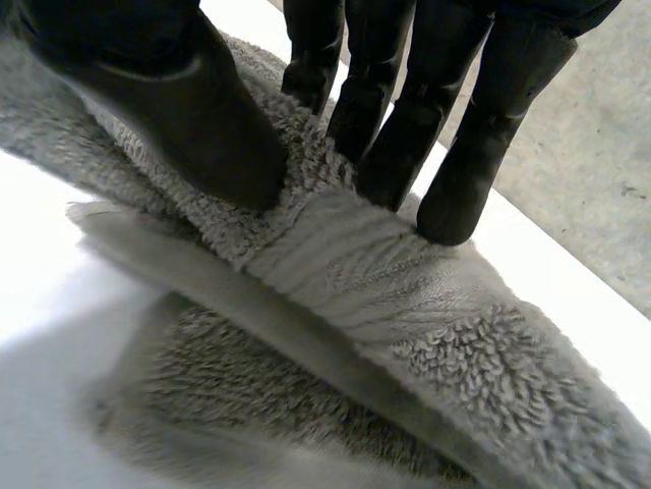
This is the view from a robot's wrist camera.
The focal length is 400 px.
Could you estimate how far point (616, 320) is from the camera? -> It's roughly 49.6 centimetres from the lens.
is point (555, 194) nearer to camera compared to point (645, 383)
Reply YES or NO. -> NO.
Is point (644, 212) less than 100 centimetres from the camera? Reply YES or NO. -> YES.
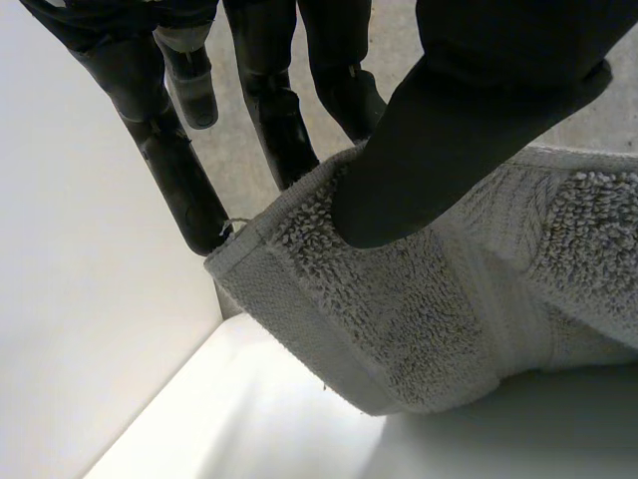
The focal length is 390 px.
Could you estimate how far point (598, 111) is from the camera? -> It's roughly 57.0 centimetres from the lens.
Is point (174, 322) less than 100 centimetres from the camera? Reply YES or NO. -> YES.
